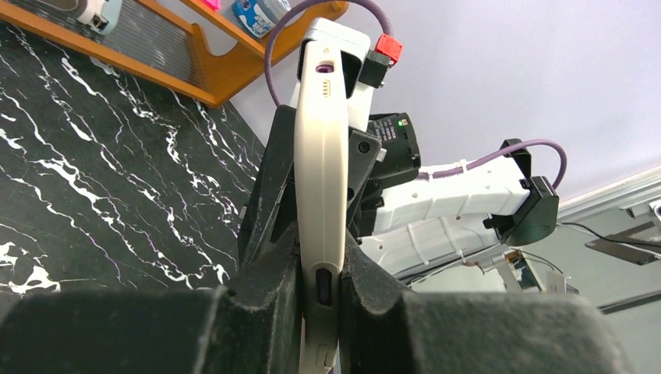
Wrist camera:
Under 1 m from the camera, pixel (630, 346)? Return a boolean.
False

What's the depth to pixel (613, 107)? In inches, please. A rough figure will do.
~25 in.

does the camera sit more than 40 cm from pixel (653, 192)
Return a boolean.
True

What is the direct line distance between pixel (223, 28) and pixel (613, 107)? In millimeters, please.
~714 mm.

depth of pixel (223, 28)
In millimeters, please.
~459 mm.

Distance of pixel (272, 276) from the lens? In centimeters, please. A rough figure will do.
~9 cm.

